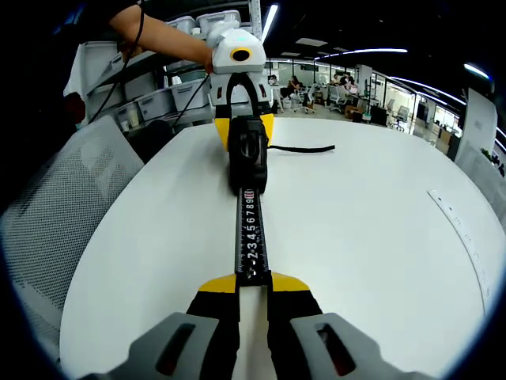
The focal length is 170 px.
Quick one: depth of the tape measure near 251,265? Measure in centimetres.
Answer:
12 centimetres
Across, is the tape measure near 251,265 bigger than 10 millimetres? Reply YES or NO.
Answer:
YES
